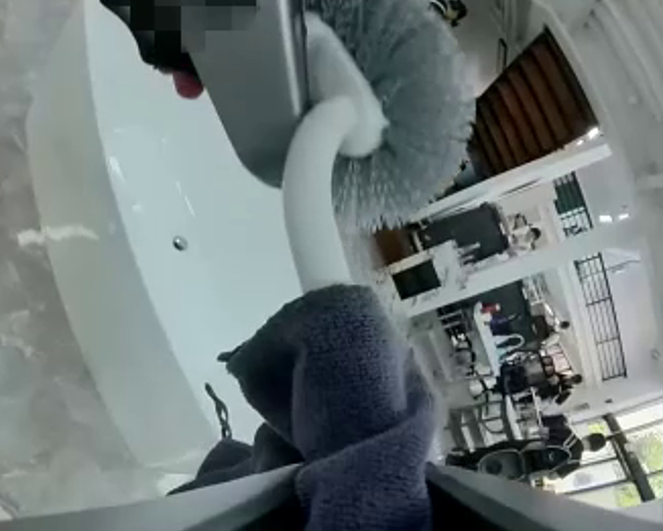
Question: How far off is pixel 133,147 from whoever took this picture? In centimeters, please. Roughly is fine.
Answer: 73

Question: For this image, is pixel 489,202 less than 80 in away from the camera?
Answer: No.

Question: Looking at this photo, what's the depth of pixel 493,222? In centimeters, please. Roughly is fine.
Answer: 297

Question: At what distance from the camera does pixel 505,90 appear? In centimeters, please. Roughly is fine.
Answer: 352

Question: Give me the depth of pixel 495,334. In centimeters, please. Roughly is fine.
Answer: 313

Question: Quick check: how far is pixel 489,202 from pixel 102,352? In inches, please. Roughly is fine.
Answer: 143

